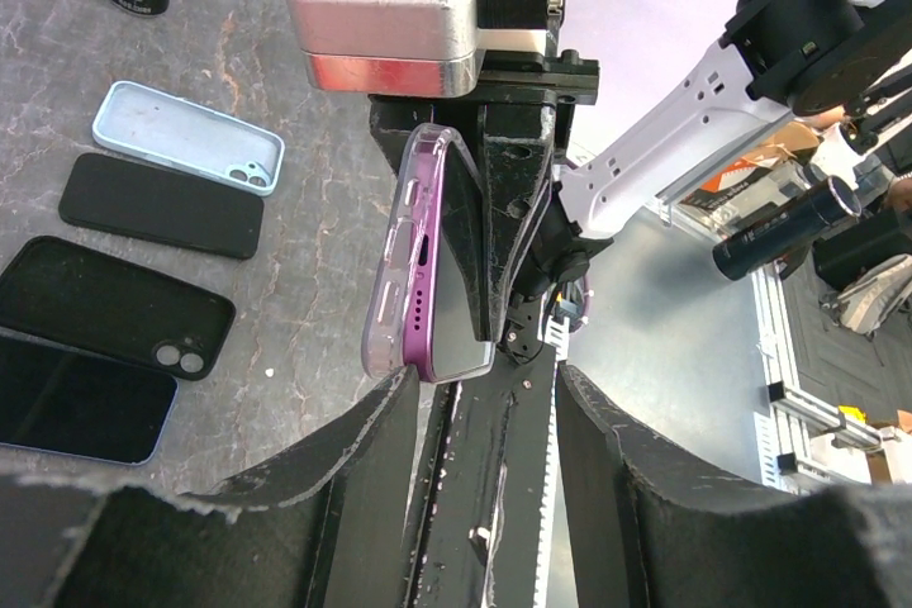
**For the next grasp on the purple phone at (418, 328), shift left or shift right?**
left

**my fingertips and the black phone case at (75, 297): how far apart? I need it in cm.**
40.6 centimetres

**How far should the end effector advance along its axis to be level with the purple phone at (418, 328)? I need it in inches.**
0.3 inches

